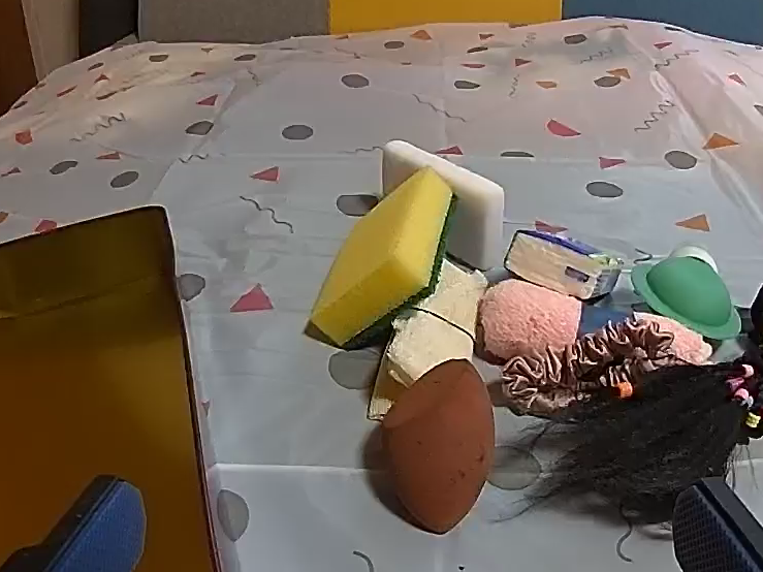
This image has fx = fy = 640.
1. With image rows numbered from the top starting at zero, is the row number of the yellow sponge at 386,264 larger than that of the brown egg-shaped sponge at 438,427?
no
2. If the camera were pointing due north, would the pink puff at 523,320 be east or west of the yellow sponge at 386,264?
east
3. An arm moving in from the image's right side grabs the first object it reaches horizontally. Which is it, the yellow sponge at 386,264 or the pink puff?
the pink puff
